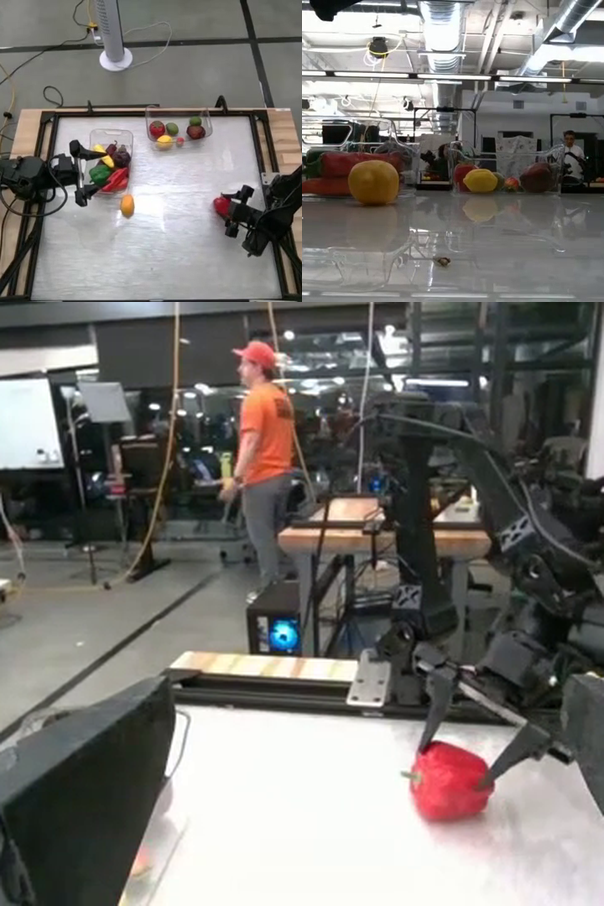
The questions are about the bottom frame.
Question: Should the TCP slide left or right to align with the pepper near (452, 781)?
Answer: right

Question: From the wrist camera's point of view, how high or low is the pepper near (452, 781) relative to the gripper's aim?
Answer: 10.8 in down

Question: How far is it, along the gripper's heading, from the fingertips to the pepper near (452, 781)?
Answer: 13.1 in

